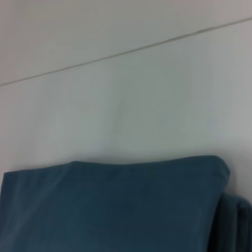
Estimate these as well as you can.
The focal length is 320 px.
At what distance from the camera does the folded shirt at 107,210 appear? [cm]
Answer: 29.0 cm
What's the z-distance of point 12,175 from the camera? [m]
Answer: 0.375 m
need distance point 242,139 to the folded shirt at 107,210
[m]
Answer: 0.132 m
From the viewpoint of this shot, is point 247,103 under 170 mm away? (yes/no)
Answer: no
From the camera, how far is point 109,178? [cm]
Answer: 30.4 cm
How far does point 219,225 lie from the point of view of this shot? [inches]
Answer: 9.0 in
